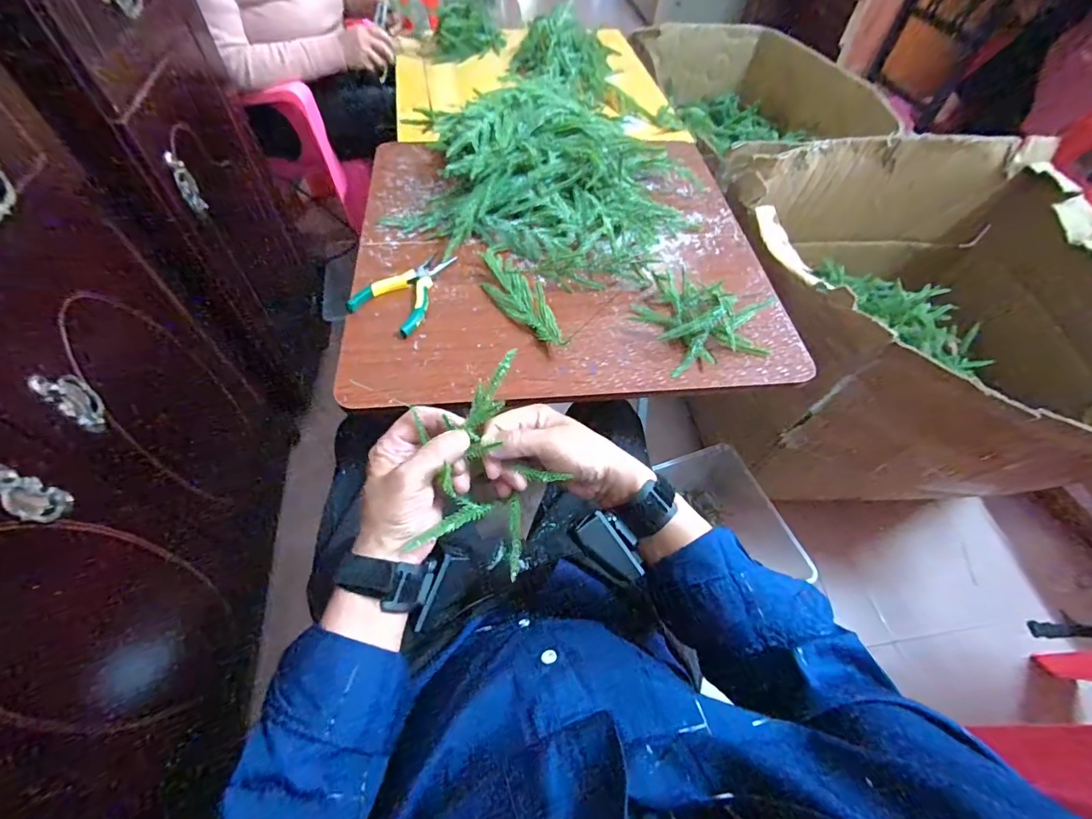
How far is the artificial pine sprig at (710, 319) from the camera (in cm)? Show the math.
Edges: (635, 305), (770, 305)
True span parallel to the image plane ≈ 17.2 cm
Span in the image = 770 - 635 = 135 px
Focal length ≈ 460 px
Depth = focal length * true span / span in the image = 460 * 17.2 / 135 = 58.6 cm
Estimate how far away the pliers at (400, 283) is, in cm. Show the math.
Edges: (449, 258), (405, 338)
True span parallel to the image plane ≈ 12.0 cm
Span in the image = sqrt((449 - 405)^2 + (338 - 258)^2) = 91 px
Depth = focal length * true span / span in the image = 460 * 12.0 / 91 = 60.7 cm
